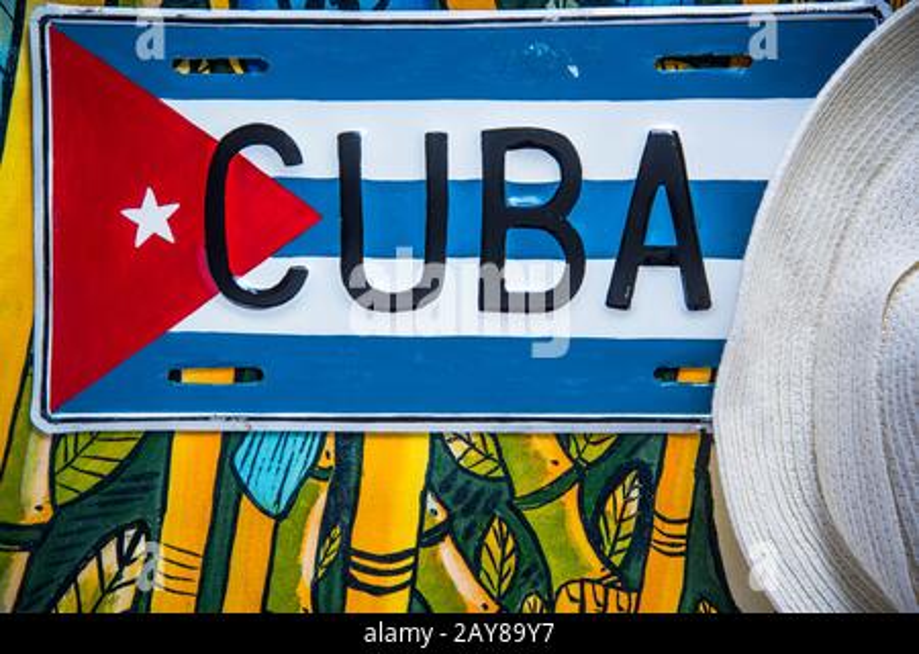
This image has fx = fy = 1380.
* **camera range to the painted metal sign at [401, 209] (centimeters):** 49.6
